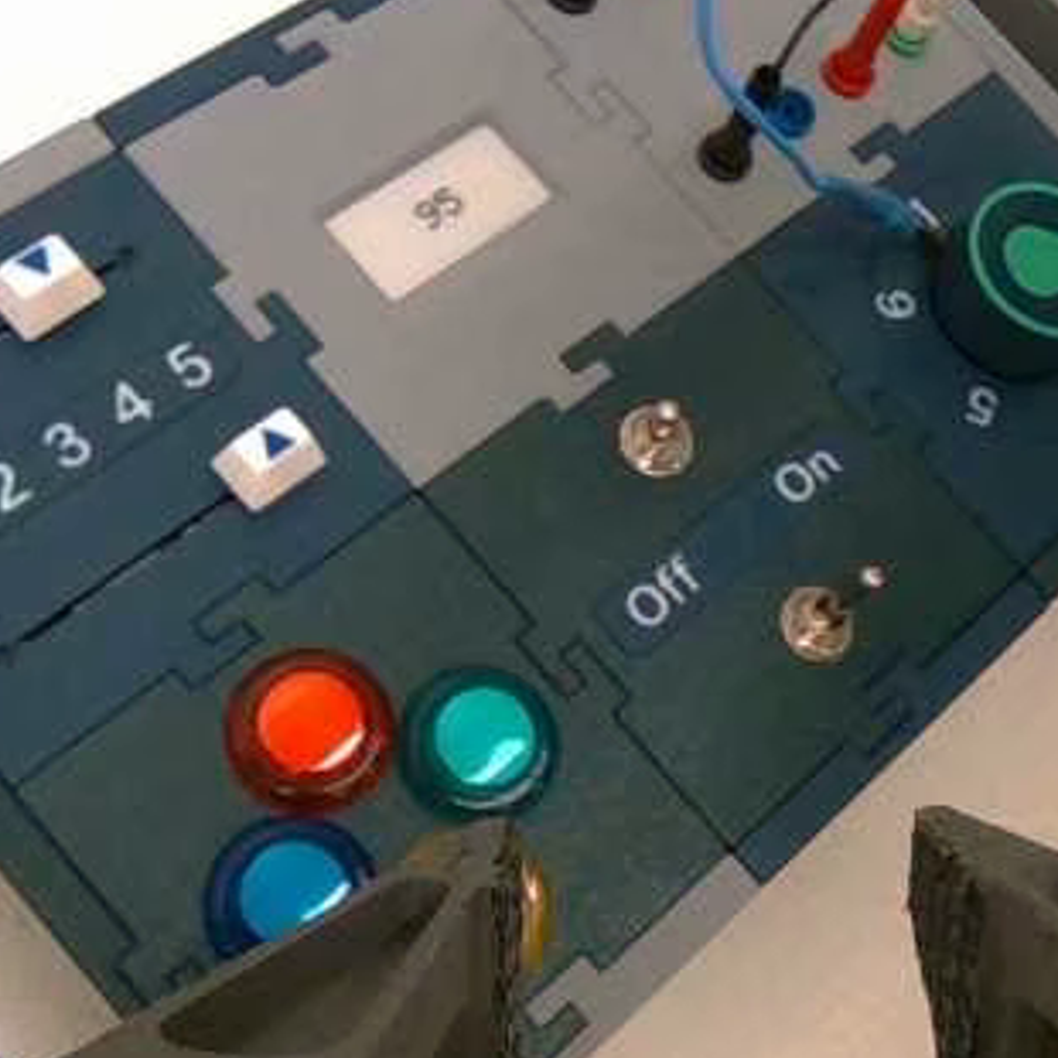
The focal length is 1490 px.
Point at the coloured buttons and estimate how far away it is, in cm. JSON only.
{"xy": [308, 728], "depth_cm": 28.1}
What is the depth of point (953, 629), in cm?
33.2
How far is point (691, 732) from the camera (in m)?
0.31
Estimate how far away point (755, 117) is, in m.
0.35
